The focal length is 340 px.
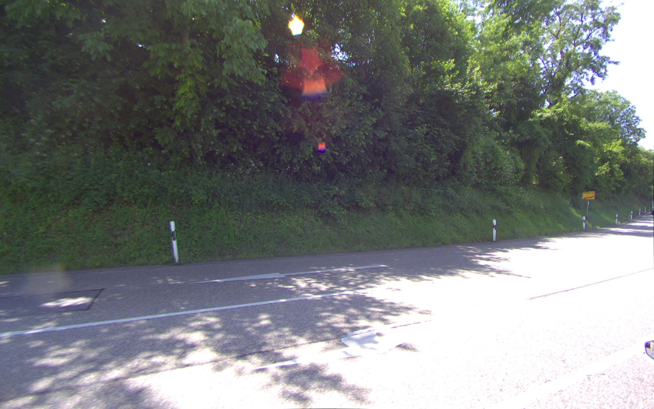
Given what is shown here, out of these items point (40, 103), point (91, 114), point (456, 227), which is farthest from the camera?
point (456, 227)

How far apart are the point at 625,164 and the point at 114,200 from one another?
77.9 meters

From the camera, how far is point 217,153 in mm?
12489

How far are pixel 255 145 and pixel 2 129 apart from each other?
7.69m

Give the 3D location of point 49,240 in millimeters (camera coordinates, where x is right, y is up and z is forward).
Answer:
(-7071, -809, 8477)

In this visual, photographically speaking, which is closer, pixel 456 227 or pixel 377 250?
pixel 377 250

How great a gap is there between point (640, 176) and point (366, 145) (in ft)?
285

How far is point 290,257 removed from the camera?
8.59 meters

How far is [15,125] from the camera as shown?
10577mm

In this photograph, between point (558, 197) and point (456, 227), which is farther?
point (558, 197)

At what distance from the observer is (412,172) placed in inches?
720

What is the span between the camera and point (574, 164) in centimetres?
3613

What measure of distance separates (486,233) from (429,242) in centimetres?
592

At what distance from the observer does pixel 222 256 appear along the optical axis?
859 cm

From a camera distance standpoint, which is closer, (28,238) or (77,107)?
(28,238)

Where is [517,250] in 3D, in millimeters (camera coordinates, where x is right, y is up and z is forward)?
(6385, -1417, 11387)

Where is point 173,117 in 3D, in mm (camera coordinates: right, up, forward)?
(-5498, 3027, 11857)

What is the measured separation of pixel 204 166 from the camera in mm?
11947

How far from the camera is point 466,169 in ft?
70.1

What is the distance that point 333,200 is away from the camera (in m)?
13.1

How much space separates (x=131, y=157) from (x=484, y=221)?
16781 mm

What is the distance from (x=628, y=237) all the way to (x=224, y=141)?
20.5m

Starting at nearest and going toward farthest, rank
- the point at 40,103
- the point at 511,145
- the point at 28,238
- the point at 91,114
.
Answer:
the point at 28,238, the point at 40,103, the point at 91,114, the point at 511,145
